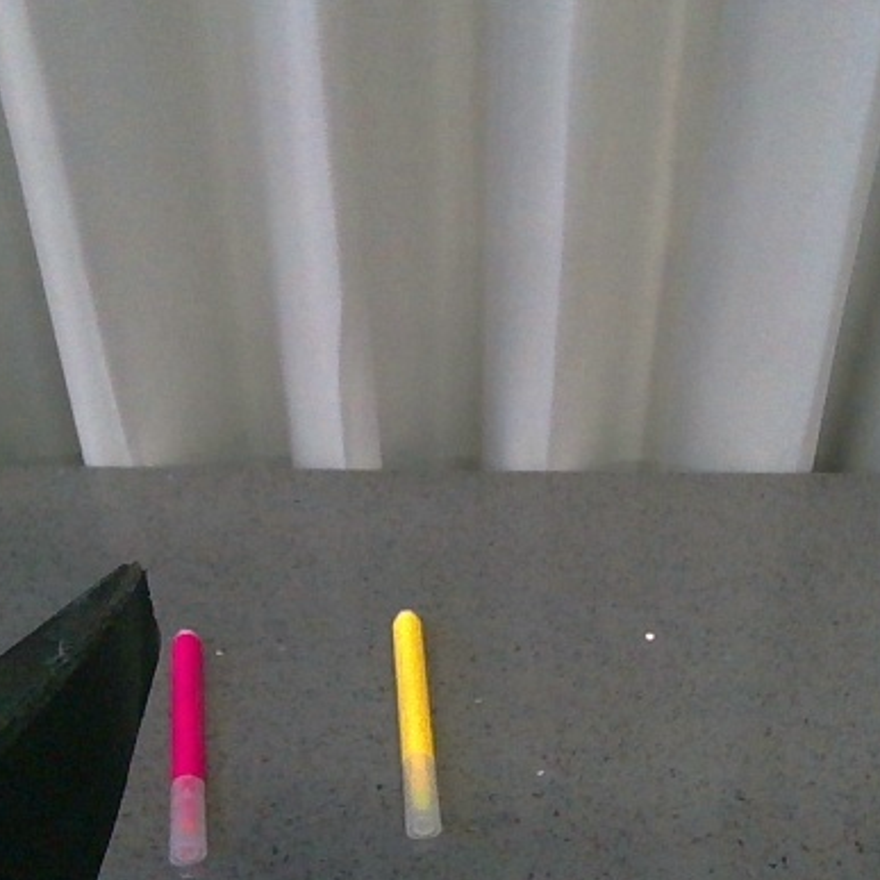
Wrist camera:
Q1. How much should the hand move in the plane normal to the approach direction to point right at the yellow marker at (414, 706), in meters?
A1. The gripper should go 0.020m to the left and 0.293m down.

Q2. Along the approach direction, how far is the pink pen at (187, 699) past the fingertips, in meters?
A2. Still 0.242m.

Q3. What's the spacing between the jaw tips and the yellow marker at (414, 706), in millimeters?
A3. It measures 378mm.

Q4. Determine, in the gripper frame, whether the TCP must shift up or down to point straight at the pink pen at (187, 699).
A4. To aim directly at the pink pen at (187, 699), the end effector must shift, in its own frame, down.

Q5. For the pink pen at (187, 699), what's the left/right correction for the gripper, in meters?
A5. From here, 0.135m to the left.

